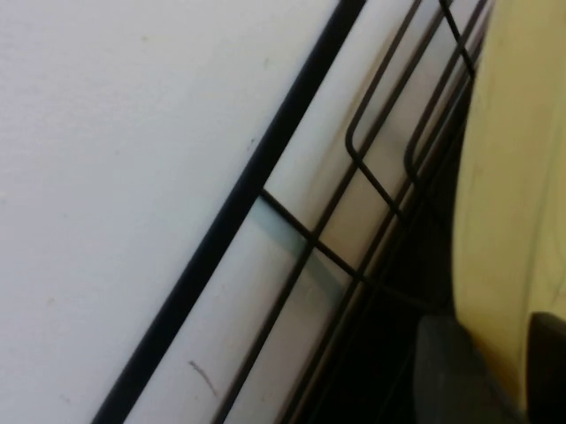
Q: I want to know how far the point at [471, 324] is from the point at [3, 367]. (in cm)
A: 15.6cm
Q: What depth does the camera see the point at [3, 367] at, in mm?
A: 184mm
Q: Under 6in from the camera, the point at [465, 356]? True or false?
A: true
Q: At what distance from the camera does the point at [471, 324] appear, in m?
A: 0.108m
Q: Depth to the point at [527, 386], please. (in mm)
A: 111mm
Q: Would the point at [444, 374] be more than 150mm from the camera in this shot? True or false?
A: false
